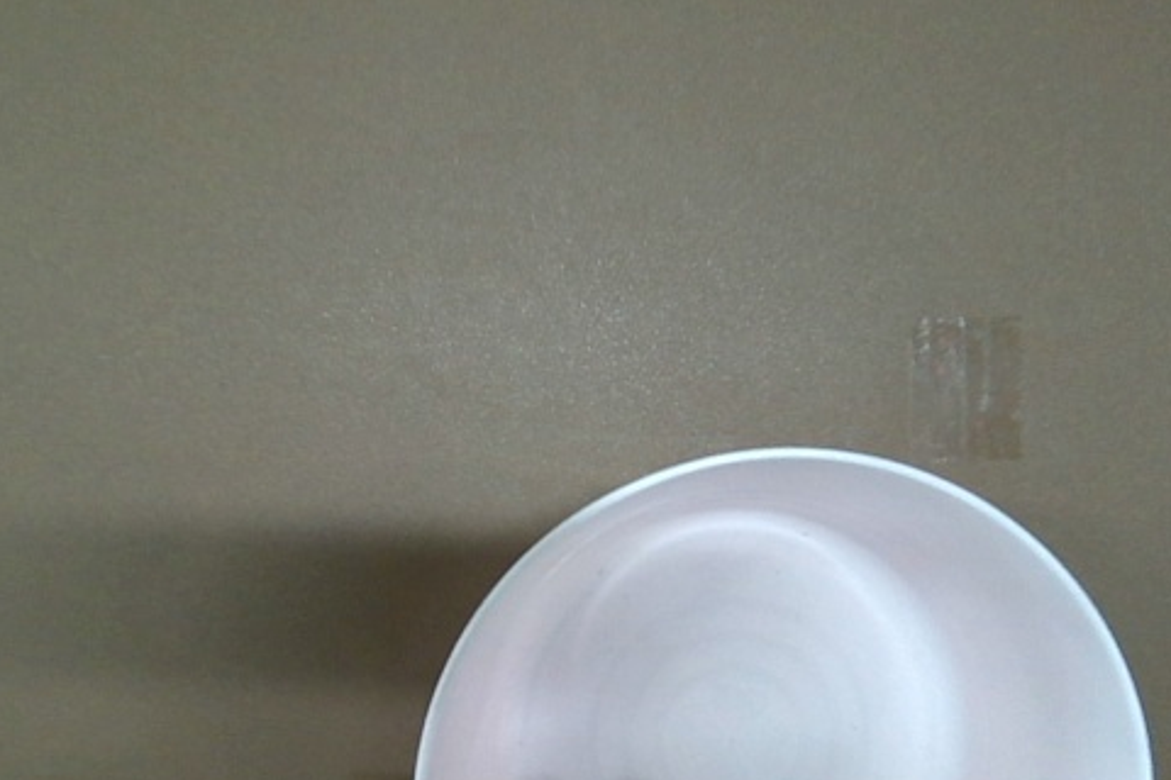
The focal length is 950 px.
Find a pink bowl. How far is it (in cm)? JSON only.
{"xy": [791, 747], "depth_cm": 19.4}
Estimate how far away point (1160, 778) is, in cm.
19.5
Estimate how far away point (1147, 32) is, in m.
0.187
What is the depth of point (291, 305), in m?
0.190
